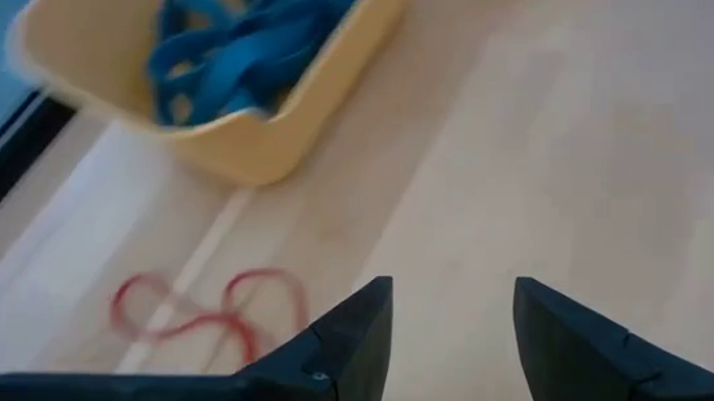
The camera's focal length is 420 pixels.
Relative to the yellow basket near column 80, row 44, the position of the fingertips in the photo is lower.
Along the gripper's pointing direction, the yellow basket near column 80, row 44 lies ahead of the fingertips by 14.5 cm.
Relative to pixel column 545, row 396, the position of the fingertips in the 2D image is higher.
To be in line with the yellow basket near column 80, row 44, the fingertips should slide 18.5 cm left.
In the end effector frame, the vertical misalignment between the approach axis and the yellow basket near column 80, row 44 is 7.1 cm up.
